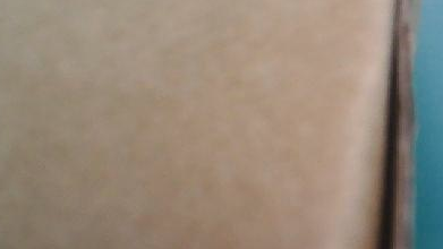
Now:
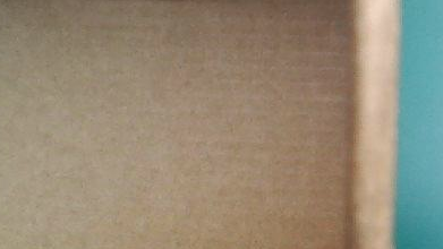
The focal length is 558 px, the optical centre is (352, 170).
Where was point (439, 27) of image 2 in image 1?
out of view
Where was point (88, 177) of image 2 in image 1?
out of view
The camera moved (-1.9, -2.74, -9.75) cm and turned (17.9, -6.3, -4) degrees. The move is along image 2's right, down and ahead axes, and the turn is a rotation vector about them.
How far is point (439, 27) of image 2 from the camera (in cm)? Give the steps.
Match in image 1: out of view, so can't triangulate
Estimated depth: about 35.8 cm
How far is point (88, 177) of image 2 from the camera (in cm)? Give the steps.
Match in image 1: out of view, so can't triangulate
Estimated depth: about 15.6 cm
